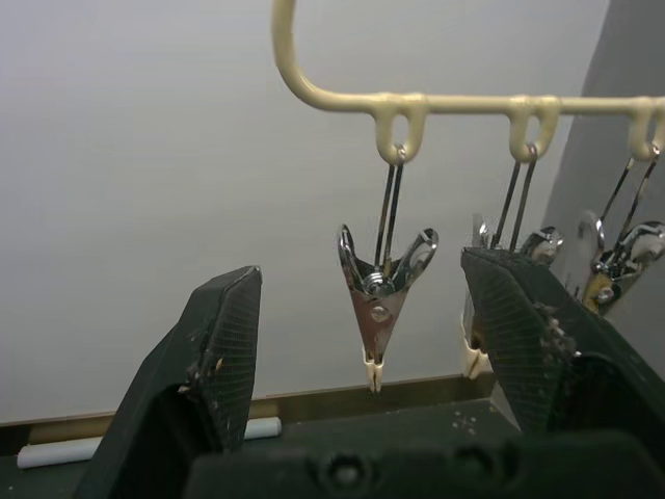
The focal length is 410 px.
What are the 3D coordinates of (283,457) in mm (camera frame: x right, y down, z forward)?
(-7, 27, 52)

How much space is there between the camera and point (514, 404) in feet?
0.263

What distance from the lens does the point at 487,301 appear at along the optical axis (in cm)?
9.2

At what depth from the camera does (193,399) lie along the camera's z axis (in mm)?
64

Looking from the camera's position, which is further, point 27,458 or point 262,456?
point 27,458

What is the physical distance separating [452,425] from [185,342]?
1.118 meters

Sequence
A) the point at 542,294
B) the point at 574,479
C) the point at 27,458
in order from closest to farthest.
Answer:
the point at 574,479, the point at 542,294, the point at 27,458

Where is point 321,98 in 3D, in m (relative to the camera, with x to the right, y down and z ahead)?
(-0.007, -0.056, 0.153)

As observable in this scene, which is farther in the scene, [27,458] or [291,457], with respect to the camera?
[27,458]

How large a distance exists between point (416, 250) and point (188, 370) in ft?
0.369

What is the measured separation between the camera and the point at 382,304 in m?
0.160

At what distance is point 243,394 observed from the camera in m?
0.082

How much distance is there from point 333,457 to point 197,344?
0.031m

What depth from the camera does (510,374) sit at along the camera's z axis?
7.9cm

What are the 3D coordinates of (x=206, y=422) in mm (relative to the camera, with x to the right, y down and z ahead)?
(-22, 29, 66)

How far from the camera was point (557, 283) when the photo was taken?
0.077 meters

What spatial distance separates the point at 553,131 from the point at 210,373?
167mm

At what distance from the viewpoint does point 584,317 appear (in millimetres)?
69

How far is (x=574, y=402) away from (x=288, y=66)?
131 mm

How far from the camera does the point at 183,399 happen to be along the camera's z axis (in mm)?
63

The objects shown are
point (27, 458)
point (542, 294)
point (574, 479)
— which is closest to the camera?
point (574, 479)

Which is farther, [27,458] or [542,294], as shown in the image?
[27,458]
